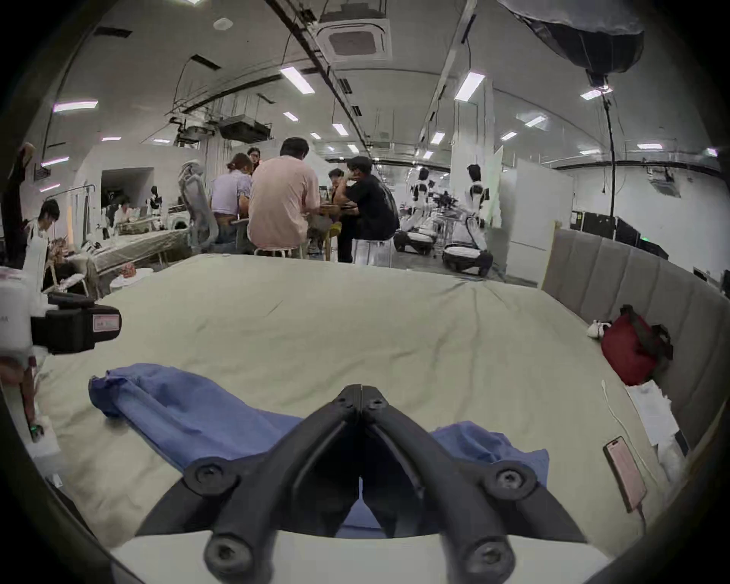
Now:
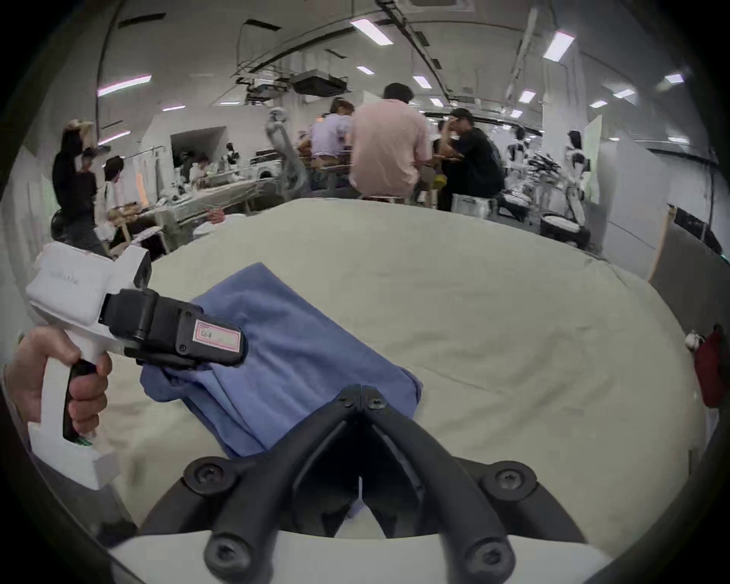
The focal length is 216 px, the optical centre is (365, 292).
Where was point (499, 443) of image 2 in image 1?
[257, 443]
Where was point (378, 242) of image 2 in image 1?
[238, 297]
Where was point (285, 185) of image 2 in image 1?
[197, 237]
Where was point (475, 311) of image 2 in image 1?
[283, 349]
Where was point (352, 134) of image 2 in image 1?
[249, 191]
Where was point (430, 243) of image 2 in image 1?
[281, 294]
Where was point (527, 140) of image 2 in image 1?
[432, 180]
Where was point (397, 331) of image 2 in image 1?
[216, 366]
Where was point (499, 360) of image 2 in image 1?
[283, 386]
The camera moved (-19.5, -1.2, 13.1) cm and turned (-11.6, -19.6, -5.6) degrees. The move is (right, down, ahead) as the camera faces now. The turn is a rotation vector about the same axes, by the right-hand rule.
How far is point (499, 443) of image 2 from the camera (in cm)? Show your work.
In image 1: (257, 443)
Lens distortion: too large to triangulate
Depth by eye ≈ 14.6 cm
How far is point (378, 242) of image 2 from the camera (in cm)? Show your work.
In image 1: (238, 297)
Lens distortion: too large to triangulate
Depth by eye ≈ 54.3 cm
